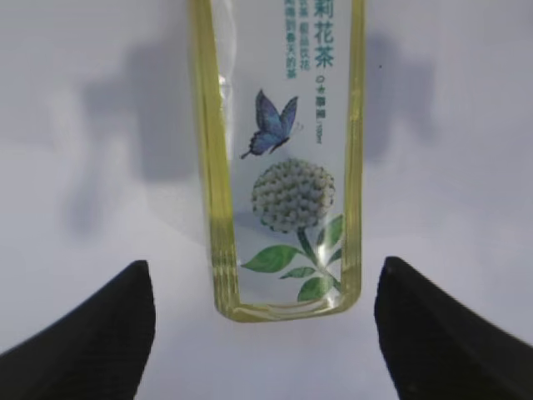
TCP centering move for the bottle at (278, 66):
Right 0.5 centimetres and up 5.4 centimetres
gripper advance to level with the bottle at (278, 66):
3.0 centimetres
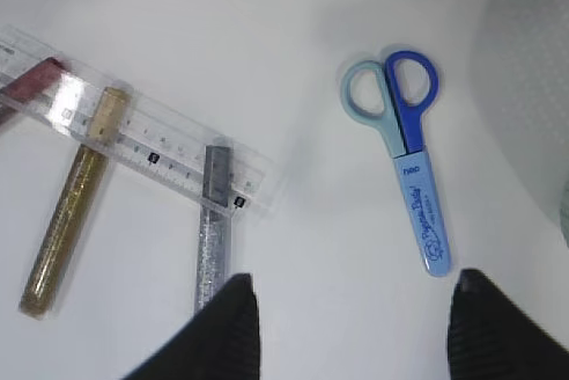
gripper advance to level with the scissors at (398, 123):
18.6 centimetres
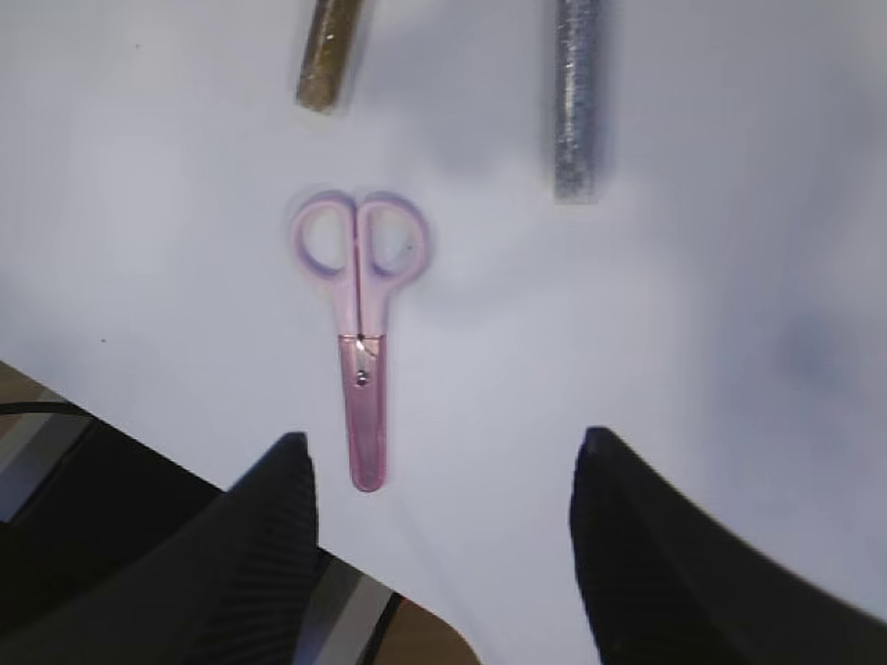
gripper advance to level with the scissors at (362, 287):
14.9 centimetres
